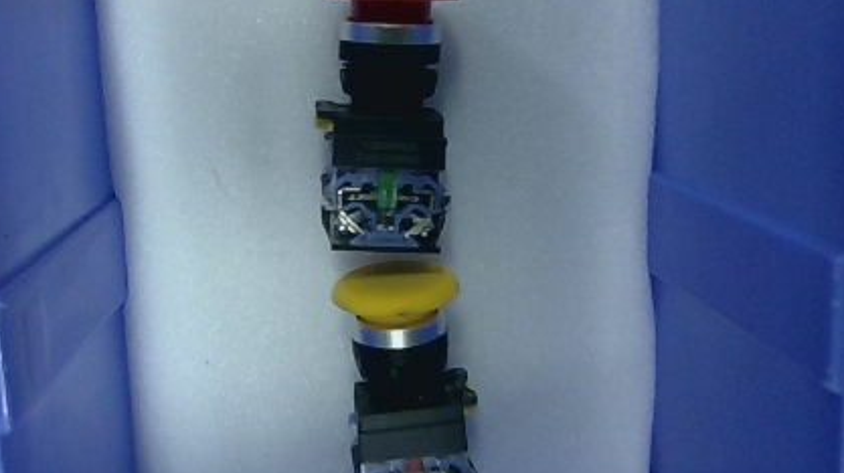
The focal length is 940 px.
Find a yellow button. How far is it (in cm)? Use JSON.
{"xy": [389, 294], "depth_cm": 27.7}
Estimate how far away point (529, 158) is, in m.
0.29
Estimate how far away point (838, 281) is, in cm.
19.3
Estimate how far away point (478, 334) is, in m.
0.30
